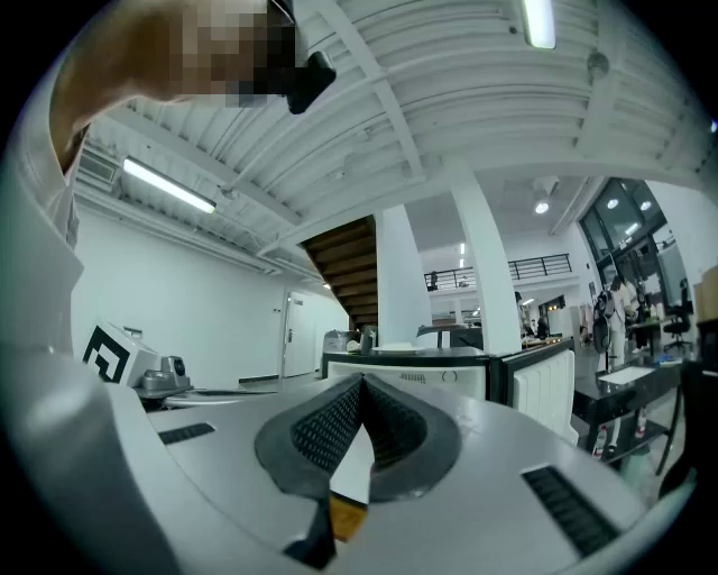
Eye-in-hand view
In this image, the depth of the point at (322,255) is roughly 3001 millimetres.
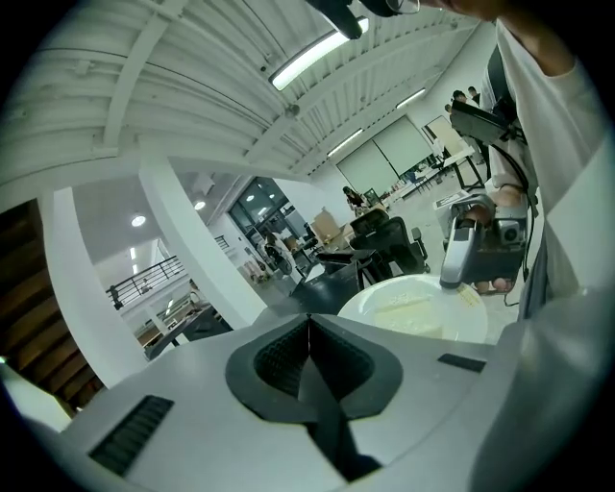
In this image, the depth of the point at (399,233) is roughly 1024 millimetres.
